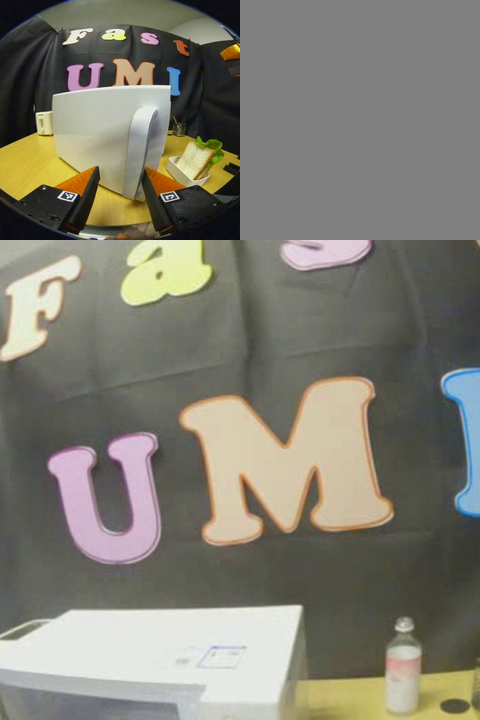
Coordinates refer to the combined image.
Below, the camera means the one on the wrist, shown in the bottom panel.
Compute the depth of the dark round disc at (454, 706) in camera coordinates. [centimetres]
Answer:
I'd say 62.2 centimetres.
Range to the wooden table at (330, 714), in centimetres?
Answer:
That's 65.9 centimetres.
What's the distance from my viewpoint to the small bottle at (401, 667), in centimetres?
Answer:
63.8 centimetres.
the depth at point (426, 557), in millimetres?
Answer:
The depth is 751 millimetres.
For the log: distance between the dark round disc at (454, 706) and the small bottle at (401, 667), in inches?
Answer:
5.8 inches
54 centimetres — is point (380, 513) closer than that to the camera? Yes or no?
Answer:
No.
